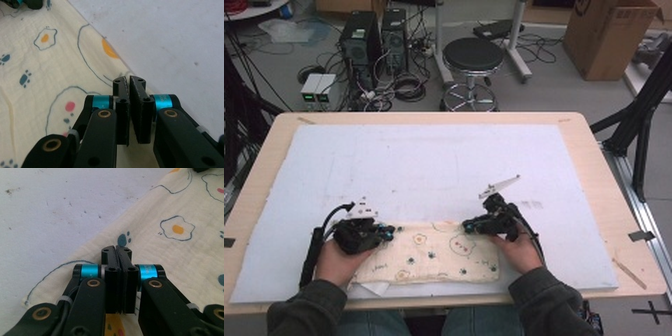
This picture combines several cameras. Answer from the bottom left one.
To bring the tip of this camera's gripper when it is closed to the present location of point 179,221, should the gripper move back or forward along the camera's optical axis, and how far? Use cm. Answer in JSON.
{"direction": "forward", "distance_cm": 2.5}

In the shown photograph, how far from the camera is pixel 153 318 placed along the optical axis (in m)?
0.061

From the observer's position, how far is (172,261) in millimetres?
107

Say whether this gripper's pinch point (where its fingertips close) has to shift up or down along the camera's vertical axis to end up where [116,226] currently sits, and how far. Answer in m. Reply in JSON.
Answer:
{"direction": "up", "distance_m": 0.028}

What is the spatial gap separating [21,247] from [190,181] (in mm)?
187

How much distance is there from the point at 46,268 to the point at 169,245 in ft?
0.303

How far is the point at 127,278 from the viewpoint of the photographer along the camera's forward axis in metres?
0.075

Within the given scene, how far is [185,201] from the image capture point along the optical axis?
0.524 ft

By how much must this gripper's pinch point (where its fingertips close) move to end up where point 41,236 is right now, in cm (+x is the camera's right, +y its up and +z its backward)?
(-5.7, 2.0, -0.4)

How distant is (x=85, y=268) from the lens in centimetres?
8.1

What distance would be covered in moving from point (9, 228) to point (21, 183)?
55mm

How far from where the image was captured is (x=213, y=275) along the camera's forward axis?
109 millimetres

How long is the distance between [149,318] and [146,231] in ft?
0.245

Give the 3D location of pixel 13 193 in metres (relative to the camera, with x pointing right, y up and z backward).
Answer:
(-0.092, 0.055, -0.135)

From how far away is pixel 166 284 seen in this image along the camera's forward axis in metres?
0.070

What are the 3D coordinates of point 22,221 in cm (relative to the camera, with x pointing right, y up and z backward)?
(-7.5, 2.6, -12.2)

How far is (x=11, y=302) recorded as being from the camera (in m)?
0.092

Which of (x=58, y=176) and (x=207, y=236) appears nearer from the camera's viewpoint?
(x=207, y=236)

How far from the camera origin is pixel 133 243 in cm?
11.4

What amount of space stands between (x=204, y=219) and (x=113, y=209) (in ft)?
0.273

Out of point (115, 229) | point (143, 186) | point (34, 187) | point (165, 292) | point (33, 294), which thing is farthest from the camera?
point (143, 186)

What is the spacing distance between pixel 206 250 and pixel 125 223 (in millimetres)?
67

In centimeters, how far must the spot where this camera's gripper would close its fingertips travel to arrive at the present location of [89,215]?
5.0

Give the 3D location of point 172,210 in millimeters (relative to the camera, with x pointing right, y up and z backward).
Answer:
(56, 39, -147)

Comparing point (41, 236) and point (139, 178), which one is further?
point (139, 178)

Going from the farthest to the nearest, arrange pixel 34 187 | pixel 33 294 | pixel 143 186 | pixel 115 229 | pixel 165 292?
pixel 143 186, pixel 34 187, pixel 115 229, pixel 33 294, pixel 165 292

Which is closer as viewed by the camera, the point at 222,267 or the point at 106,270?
the point at 106,270
